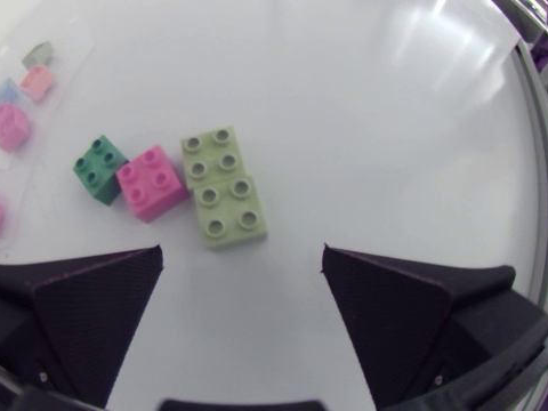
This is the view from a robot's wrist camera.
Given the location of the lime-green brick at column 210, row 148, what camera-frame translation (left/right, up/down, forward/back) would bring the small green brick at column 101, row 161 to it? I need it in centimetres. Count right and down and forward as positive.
(6.9, -0.5, -0.5)
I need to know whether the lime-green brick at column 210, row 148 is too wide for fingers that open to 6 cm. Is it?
No
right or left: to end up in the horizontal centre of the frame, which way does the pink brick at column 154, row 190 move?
right
